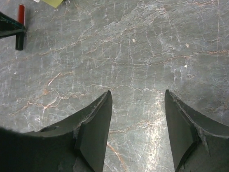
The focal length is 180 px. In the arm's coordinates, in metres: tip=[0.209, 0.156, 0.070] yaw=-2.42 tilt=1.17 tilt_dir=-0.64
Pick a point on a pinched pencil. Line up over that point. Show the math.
Pinched pencil: pixel (20, 12)
Spot straight below the gripper: (163, 101)
Offset right in the image ≈ -0.295 m
Offset up in the image ≈ 0.192 m
Image right, in the arm's axes = (cos(yaw), sin(yaw)) = (cos(-2.42), sin(-2.42)) = (-0.751, -0.661)
Image up, in the arm's axes = (-sin(yaw), cos(yaw)) = (0.661, -0.751)
Move = offset right · image right + offset up · image up = -0.295 · (-0.751, -0.661) + 0.192 · (0.661, -0.751) = (0.348, 0.051) m
Target = tip + move = (0.209, 0.156) + (0.348, 0.051) = (0.557, 0.207) m
Distance to move = √(0.348² + 0.051²) = 0.352 m
Lined up already (within 0.02 m)? 0.352 ≥ 0.02, so no
